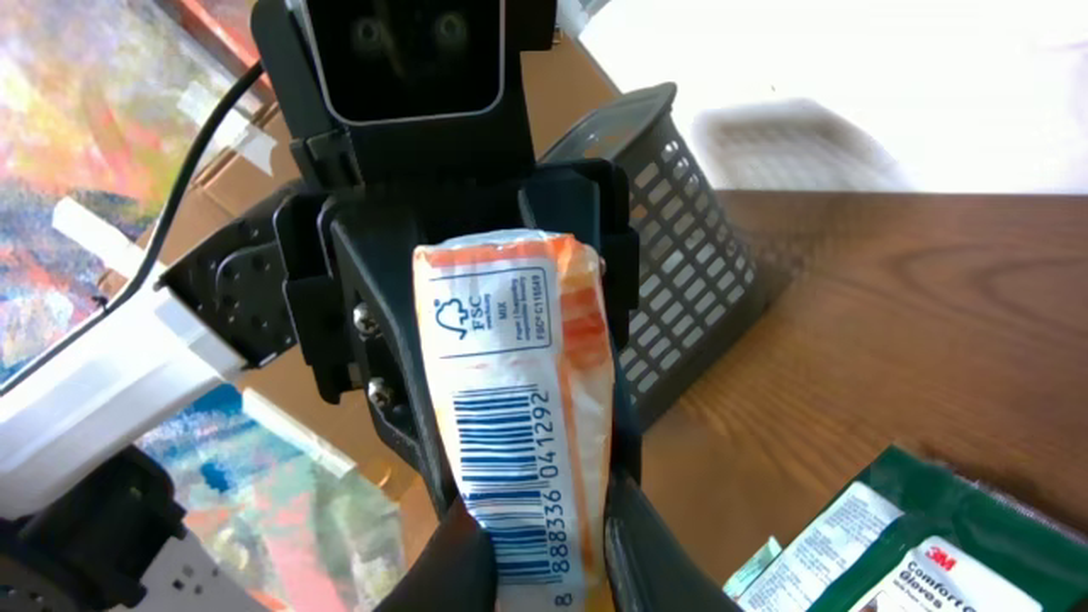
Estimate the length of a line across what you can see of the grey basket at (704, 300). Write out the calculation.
Physical size ≈ 33.6 cm
Opposite edges: (609, 106), (706, 368)
Apparent size = sqrt((706 - 609)^2 + (368 - 106)^2) = 279 px
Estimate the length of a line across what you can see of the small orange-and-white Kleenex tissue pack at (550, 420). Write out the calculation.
Physical size ≈ 2.3 cm
Opposite edges: (442, 434), (611, 413)
Apparent size = sqrt((611 - 442)^2 + (434 - 413)^2) = 170 px
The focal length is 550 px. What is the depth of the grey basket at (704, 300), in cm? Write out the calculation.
Depth = focal length * physical size / apparent size = 550 * 33.6 / 279 = 66.2 cm
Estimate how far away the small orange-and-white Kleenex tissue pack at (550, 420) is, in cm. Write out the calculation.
Depth = focal length * physical size / apparent size = 550 * 2.3 / 170 = 7.4 cm
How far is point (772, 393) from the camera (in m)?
0.562
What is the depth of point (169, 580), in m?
0.352
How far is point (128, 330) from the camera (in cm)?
23.8
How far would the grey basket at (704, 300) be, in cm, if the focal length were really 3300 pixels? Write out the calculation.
Depth = focal length * physical size / apparent size = 3300 * 33.6 / 279 = 397.4 cm
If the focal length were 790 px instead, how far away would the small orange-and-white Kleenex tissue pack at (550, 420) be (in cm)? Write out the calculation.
Depth = focal length * physical size / apparent size = 790 * 2.3 / 170 = 10.7 cm
